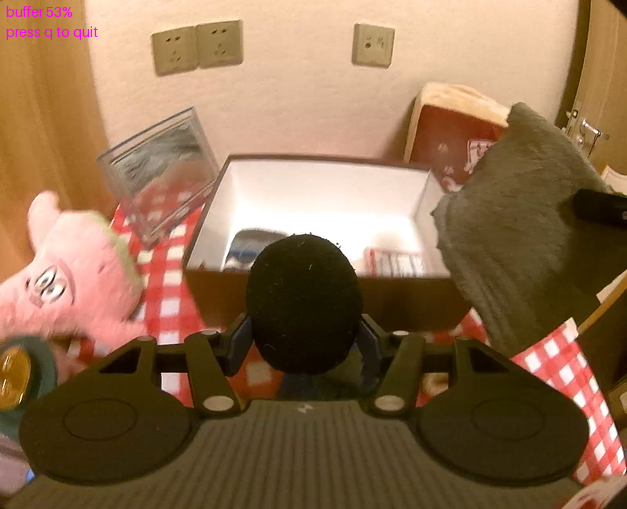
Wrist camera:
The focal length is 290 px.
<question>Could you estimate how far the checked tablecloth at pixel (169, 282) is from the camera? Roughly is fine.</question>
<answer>40 centimetres</answer>
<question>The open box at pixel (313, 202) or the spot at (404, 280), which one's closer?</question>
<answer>the spot at (404, 280)</answer>
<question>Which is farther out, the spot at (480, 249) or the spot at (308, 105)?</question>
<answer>the spot at (308, 105)</answer>
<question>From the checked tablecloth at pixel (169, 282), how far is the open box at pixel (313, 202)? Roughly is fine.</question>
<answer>28 centimetres</answer>
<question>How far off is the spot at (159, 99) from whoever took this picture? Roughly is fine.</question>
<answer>47 centimetres</answer>
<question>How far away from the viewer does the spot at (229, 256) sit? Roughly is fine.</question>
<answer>42 centimetres</answer>
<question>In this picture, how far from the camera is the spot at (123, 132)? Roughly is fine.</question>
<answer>49 centimetres</answer>
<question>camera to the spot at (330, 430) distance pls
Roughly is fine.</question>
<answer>5 centimetres</answer>
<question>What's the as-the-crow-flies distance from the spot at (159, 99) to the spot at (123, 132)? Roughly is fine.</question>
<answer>11 centimetres</answer>
